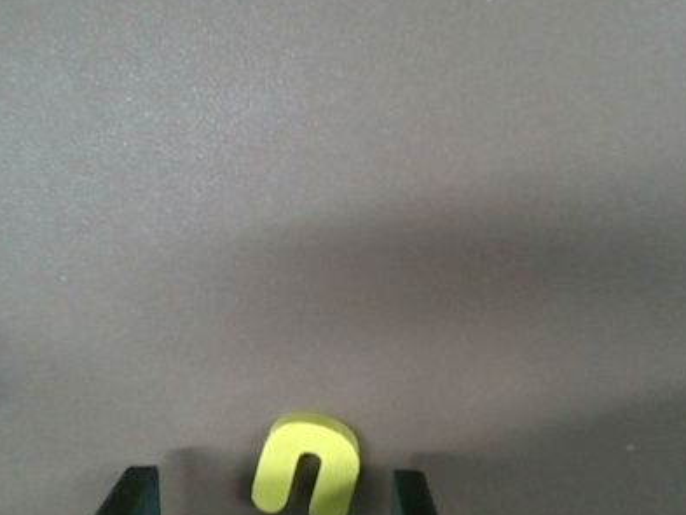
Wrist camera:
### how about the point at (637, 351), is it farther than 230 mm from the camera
no

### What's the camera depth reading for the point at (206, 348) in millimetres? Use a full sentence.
Along the camera's viewing axis, the point at (206, 348) is 165 mm out.

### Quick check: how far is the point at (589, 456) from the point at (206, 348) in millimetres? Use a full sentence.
The point at (589, 456) and the point at (206, 348) sit about 97 mm from each other.

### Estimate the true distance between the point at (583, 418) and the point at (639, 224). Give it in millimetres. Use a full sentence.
The Euclidean distance from the point at (583, 418) to the point at (639, 224) measures 48 mm.

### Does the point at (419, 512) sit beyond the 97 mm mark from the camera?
yes

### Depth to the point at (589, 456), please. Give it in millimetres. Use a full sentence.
The picture puts the point at (589, 456) at a depth of 165 mm.

